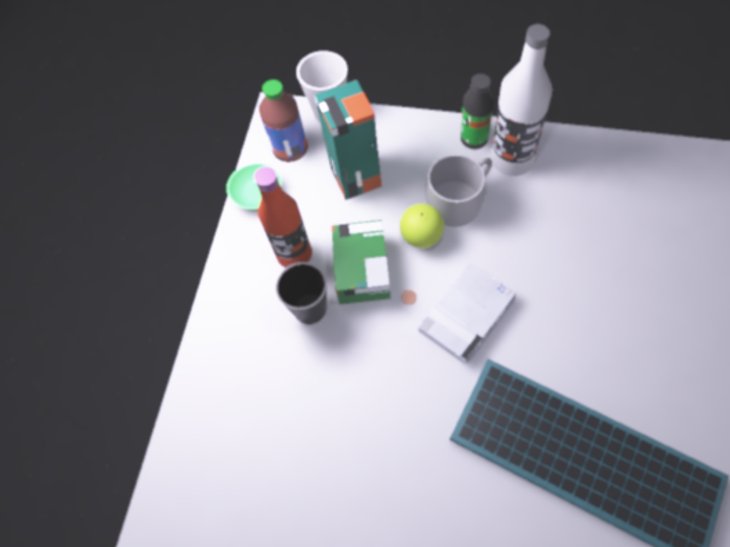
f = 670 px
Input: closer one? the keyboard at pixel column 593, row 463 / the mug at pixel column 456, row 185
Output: The keyboard
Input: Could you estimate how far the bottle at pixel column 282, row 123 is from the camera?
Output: Around 42.5 inches
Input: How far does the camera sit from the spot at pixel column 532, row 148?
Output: Around 42.2 inches
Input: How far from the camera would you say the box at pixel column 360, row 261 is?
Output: Around 40.4 inches
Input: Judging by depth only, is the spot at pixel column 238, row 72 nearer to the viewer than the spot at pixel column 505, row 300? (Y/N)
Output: N
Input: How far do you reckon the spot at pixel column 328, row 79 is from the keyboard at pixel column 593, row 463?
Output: Around 30.0 inches
